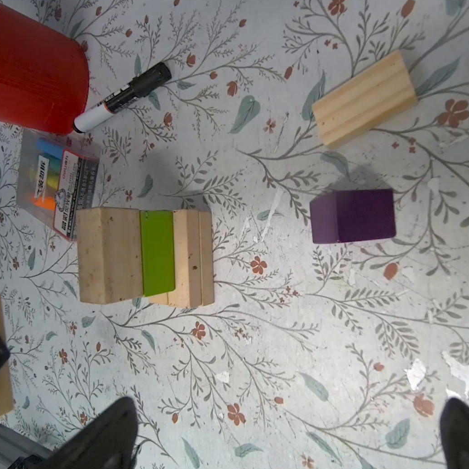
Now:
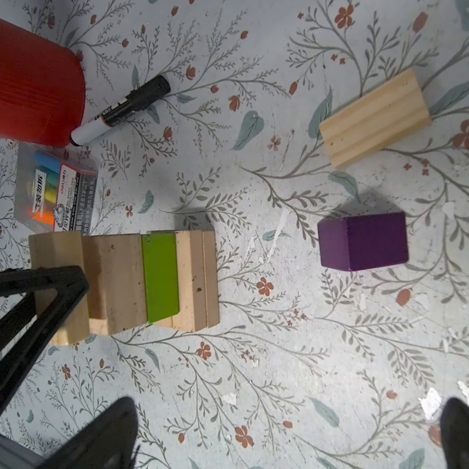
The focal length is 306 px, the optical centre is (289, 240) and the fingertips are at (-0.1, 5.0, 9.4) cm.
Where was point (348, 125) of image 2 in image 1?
[339, 105]
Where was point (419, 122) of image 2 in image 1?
[406, 101]
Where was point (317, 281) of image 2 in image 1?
[308, 258]
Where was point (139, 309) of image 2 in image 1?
[135, 281]
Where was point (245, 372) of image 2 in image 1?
[238, 350]
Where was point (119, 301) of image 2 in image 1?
[116, 272]
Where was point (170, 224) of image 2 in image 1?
[168, 206]
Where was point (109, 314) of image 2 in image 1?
[107, 284]
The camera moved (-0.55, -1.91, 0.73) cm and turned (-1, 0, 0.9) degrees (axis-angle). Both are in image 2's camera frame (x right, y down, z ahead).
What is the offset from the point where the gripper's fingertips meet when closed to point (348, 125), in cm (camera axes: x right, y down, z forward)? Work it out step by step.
Match in image 1: (339, 105)
Lens distortion: small
With the camera's turn undone = (339, 105) rotated by (1, 0, -0.9) degrees = (337, 98)
Disparity in y = 98 - 125 = -27 px
Pixels from centre = 98 - 240 = -142 px
Depth = (focal length · move down - pixels from centre · move ahead) / disparity = (306 · (-1.91) - (-142) · 0.73) / (-27) = (-584.46 - (-103.66)) / (-27) = -480.8 / (-27) = 17.8 cm
Right of the camera ≈ 3.5 cm
Down from the camera ≈ -6.3 cm
Offset = (right, down, depth) - fingertips = (3.5, -6.3, 17.8) - (-0.1, 5.0, 9.4) = (3.6, -11.3, 8.4) cm
Would the fingertips close on that exact spot? no
